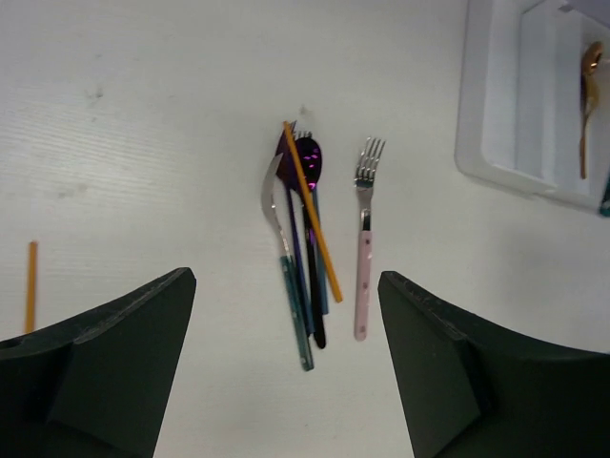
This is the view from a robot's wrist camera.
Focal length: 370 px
(1) Splitting the image with a vertical line between the orange stick @ (31, 281) and the pink-handled fork @ (362, 277), is the pink-handled fork @ (362, 277) in the right or left part? Answer in JSON.
Solution: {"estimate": "right"}
(2) Turned a quarter turn counterclockwise, would the pink-handled fork @ (362, 277) sit above the orange stick @ (31, 281) in the picture? Answer in JSON.
Solution: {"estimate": "yes"}
